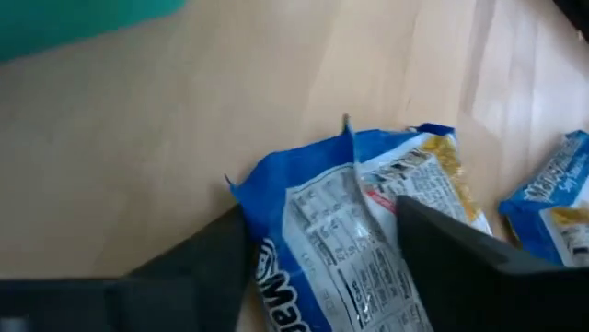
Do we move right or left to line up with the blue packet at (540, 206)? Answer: Right!
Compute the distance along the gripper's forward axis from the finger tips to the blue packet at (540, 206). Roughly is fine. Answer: I'd say 5cm.
